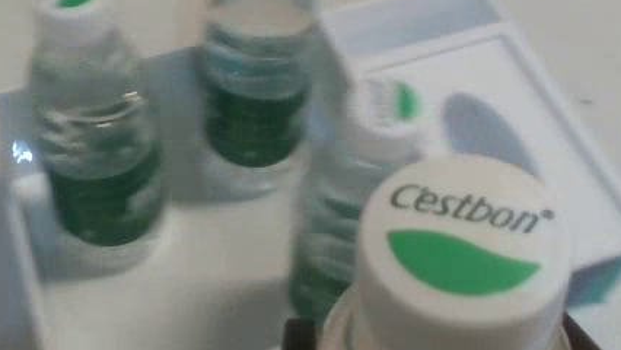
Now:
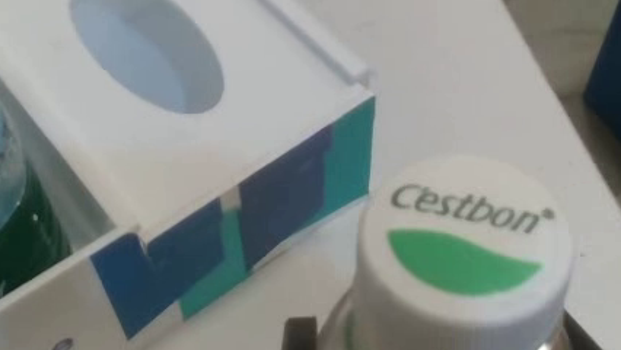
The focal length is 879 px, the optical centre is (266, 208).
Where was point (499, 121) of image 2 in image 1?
out of view
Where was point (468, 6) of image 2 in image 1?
out of view
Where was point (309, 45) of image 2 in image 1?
[613, 193]
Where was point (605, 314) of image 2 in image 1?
out of view
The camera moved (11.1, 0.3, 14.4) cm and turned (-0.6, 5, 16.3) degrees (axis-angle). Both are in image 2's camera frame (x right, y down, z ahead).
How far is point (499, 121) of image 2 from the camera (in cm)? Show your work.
Same point in image 1: out of view, so can't triangulate
Depth ≈ 38.8 cm
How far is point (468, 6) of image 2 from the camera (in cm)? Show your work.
Same point in image 1: out of view, so can't triangulate
Depth ≈ 42.7 cm
